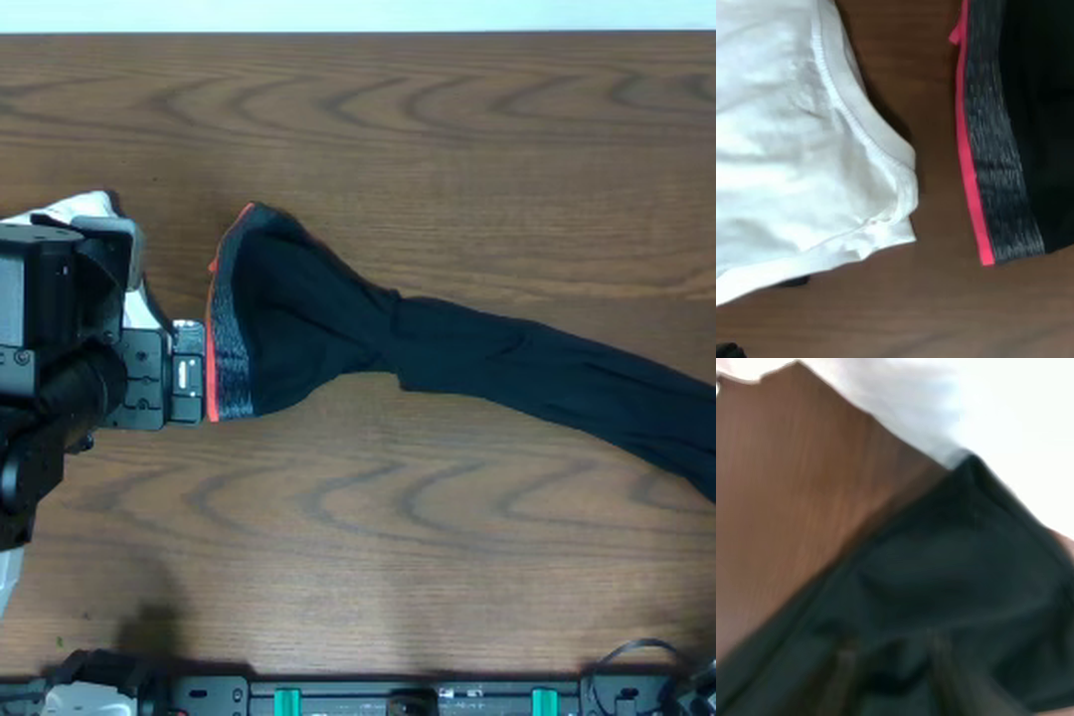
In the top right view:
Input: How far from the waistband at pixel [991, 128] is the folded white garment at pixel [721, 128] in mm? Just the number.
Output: 176
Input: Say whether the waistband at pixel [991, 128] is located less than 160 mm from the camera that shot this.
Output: no
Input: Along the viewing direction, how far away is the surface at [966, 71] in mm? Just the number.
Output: 366
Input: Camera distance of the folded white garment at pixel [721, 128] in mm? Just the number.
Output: 330
